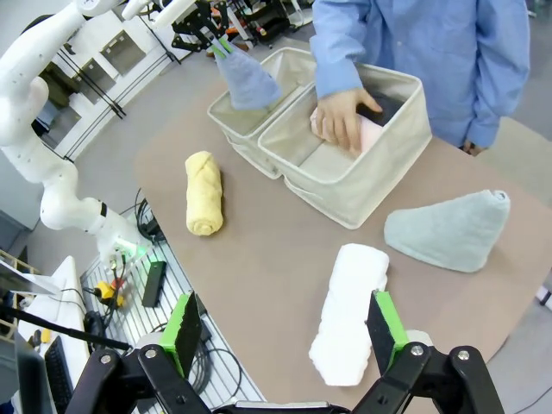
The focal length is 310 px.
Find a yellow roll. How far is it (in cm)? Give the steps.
Pixel: (204, 194)
Edges: (186, 193), (222, 193)
Size in pixels = 222 - 186 = 36 px
Real size: about 8.6 cm
Distance from the camera = focal length * real size / size in pixels = 310 * 8.6 / 36 = 74.1 cm
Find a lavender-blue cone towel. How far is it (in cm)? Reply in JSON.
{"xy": [246, 79], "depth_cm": 57.8}
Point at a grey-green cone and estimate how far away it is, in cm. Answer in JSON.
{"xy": [450, 231], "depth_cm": 37.8}
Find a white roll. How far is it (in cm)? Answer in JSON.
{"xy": [349, 313], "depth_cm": 43.4}
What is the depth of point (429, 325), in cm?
43.6
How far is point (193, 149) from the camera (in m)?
0.932
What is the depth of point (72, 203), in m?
0.789
